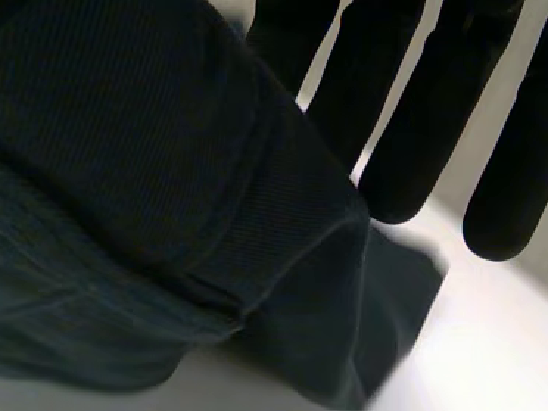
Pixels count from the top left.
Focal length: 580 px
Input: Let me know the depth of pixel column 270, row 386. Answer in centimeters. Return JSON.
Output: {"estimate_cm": 24.9}
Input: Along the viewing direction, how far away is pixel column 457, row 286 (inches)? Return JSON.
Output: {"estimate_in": 18.0}
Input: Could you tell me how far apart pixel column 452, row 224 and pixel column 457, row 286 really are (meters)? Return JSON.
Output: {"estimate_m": 0.155}
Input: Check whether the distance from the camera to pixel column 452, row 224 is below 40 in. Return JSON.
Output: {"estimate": true}
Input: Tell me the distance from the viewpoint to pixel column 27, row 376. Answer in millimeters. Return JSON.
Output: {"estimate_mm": 204}
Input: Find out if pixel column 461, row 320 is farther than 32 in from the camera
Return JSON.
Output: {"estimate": false}
